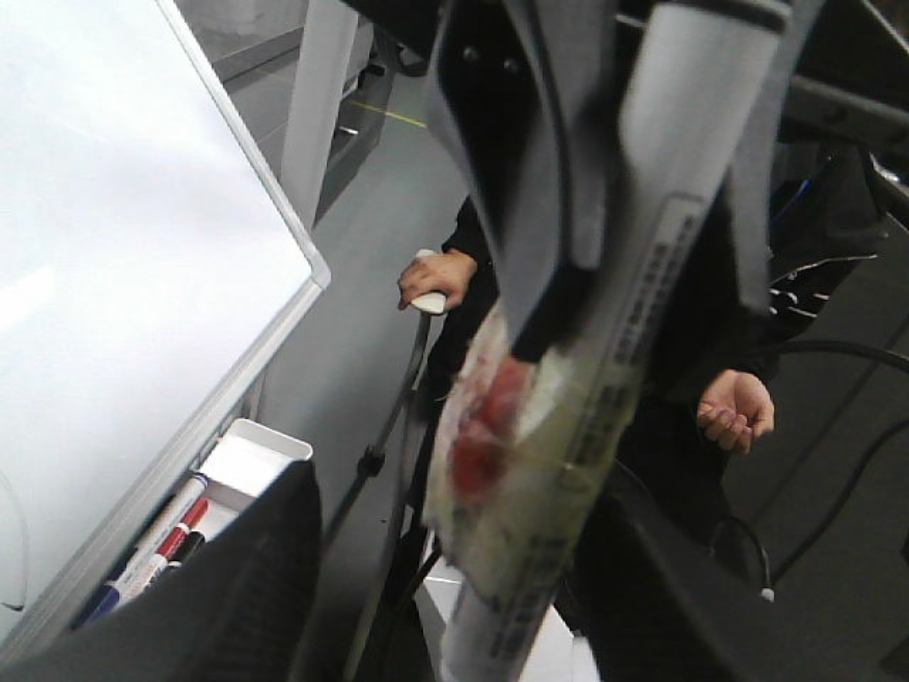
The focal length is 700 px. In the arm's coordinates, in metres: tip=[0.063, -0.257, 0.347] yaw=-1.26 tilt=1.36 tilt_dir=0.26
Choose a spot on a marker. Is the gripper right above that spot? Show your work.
Marker: pixel (568, 471)
Going straight down, the gripper lands at: (453, 511)
Gap right in the picture: about 0.007 m
Gap up in the picture: about -0.016 m, after correcting for the viewing angle (in raw pixels, the point is above the landing spot)
Picture right, in the arm's axes = (cos(yaw), sin(yaw)) = (cos(-1.26), sin(-1.26)) = (0.306, -0.952)
Picture up, in the arm's axes = (-sin(yaw), cos(yaw)) = (0.952, 0.306)
Move = gap right * picture right + gap up * picture up = 0.007 * (0.306, -0.952) + (-0.016) * (0.952, 0.306) = (-0.013, -0.012) m
New position = tip + move = (0.063, -0.257) + (-0.013, -0.012) = (0.050, -0.269) m
Length of the move = sqrt((-0.013)^2 + (-0.012)^2) = 0.018 m
Lined up (within 0.02 m)? 0.018 < 0.02, so yes
